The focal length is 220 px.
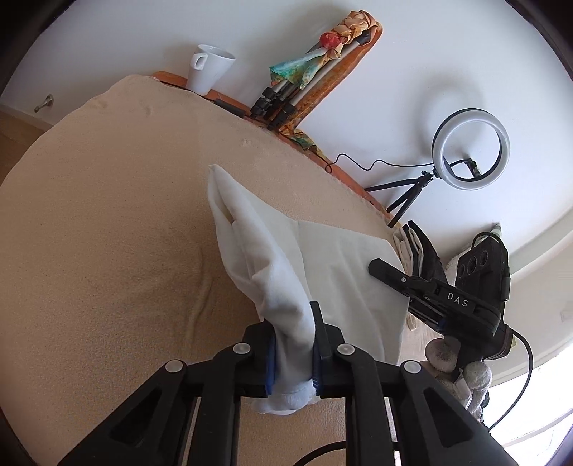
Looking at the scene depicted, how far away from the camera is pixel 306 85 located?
1.083 feet

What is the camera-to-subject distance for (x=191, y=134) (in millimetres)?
256

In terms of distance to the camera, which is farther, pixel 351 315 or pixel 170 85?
pixel 170 85

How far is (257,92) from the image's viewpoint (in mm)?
395

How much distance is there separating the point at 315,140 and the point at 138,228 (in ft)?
1.506

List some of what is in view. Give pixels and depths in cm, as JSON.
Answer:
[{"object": "white folded garment", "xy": [343, 265], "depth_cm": 19.6}, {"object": "beige blanket", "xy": [107, 233], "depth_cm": 14.1}, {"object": "white mug", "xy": [209, 68], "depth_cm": 27.8}, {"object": "scarf", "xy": [308, 71], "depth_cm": 30.3}, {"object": "small tripod", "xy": [424, 180], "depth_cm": 50.5}]

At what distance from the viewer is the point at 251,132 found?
35.3 cm

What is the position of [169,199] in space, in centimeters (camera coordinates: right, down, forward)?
(-12.3, -4.9, 19.7)

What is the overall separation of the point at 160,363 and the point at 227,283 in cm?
9.6

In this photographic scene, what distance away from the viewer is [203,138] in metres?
0.268

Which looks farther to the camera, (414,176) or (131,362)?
(414,176)

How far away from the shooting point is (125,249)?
0.148 meters

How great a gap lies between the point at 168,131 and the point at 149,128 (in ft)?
0.093

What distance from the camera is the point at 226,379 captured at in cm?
6.2

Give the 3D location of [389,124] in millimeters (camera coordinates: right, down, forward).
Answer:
(246, -299, 438)

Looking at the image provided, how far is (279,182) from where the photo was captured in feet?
1.074

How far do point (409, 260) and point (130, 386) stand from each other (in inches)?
22.19

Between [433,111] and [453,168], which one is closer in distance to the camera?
[433,111]
